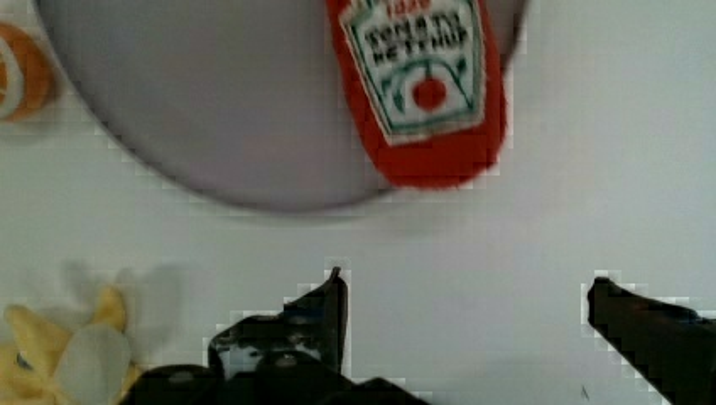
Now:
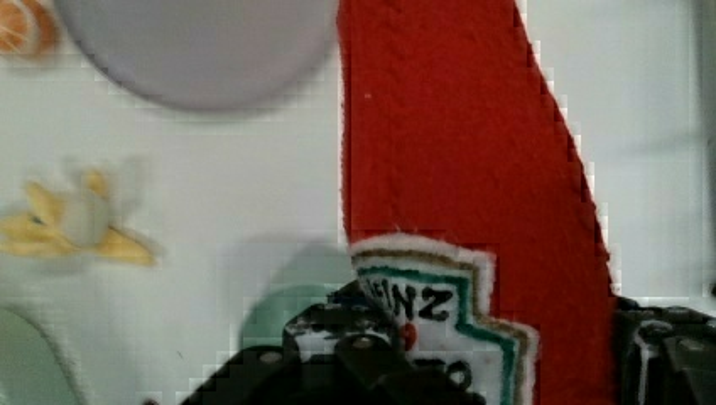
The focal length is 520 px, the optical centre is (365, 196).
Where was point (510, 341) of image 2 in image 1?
out of view
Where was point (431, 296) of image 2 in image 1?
moved
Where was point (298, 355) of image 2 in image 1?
on the gripper
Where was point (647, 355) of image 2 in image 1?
on the gripper
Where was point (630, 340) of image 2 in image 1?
on the gripper
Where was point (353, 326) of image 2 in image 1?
on the gripper
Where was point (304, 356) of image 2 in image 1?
on the gripper
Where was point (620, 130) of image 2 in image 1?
out of view
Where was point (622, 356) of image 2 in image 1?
on the gripper
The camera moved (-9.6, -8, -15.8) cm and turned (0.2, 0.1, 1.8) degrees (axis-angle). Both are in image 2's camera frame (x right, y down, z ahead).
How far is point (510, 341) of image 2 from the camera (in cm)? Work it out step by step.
Match in image 1: out of view, so can't triangulate
Depth ≈ 12.7 cm
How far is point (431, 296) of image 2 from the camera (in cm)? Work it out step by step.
Match in image 1: it moved, so can't triangulate
Depth ≈ 12.6 cm
